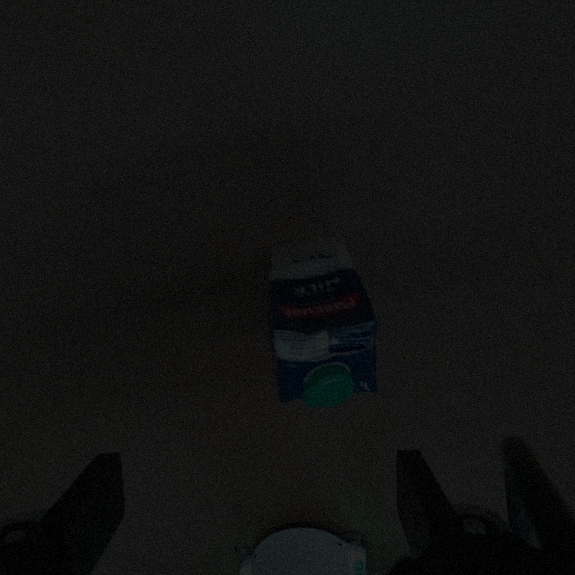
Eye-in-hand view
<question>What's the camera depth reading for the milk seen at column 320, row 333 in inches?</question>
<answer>Approximately 12.4 inches.</answer>
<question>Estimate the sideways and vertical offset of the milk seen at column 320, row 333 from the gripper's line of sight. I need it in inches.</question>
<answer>1.3 inches to the right and 0.5 inches up to line up with the milk seen at column 320, row 333.</answer>
